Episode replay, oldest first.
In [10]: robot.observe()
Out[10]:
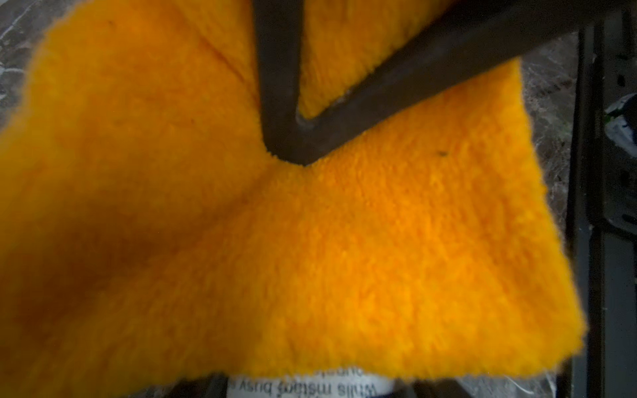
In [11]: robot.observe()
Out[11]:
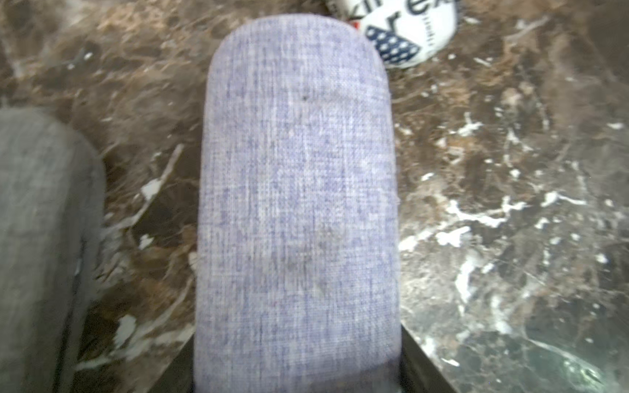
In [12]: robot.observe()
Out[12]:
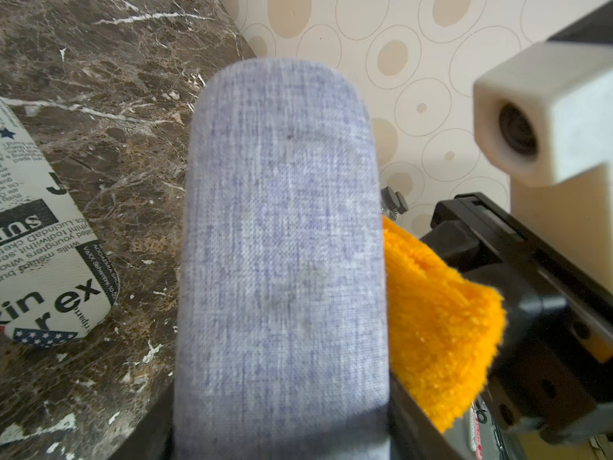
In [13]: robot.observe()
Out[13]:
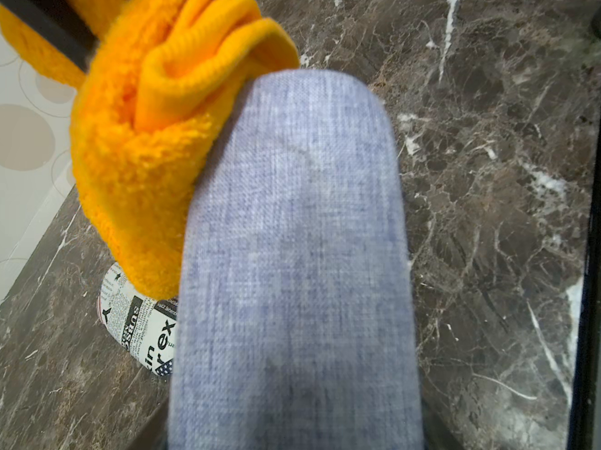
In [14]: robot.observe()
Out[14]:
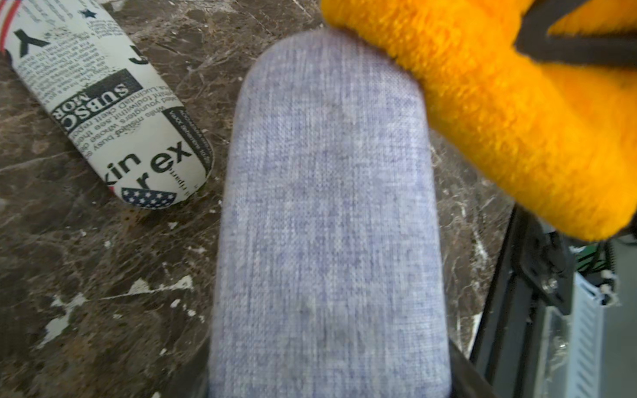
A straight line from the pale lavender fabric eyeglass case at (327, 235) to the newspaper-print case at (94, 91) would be seven inches long.
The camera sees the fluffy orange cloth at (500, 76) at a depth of three inches.
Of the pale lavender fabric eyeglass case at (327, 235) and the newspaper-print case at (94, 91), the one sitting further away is the newspaper-print case.
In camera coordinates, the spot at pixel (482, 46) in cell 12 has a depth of nineteen inches.
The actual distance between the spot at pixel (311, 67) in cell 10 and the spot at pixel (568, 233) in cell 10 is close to ten inches.
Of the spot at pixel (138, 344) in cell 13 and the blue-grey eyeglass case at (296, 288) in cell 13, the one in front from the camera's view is the blue-grey eyeglass case at (296, 288) in cell 13.
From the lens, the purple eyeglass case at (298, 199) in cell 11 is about three inches away.
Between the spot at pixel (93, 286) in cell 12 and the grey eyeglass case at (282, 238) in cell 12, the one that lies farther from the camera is the spot at pixel (93, 286) in cell 12.
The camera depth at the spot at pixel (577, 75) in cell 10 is nine inches.
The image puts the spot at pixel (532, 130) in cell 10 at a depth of eight inches.
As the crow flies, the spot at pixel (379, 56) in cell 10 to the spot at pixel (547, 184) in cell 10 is nine inches.
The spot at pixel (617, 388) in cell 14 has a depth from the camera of eleven inches.
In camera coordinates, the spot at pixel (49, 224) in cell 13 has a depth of twenty-two inches.
